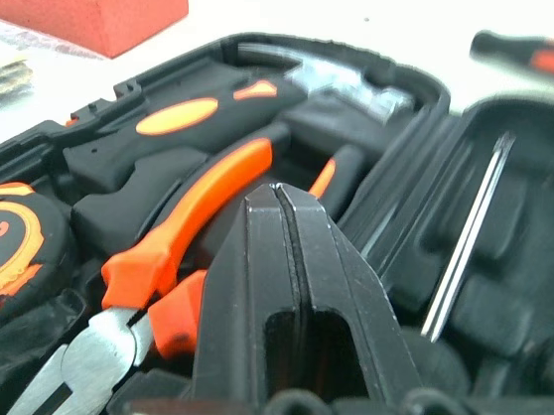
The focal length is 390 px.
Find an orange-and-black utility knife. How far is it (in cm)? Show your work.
Position in the image: (209, 121)
Edge pixels: (72, 175), (300, 88)
Size in the image = √((300 - 72)² + (175 - 88)²) = 244 px
True size ≈ 11.8 cm
Depth = focal length × true size / size in the image = 390 × 11.8 / 244 = 18.9 cm
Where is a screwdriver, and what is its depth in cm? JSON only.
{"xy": [534, 53], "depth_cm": 26.2}
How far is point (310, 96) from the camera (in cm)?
20.1
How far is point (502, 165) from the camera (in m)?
0.16
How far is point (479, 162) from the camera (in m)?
0.17
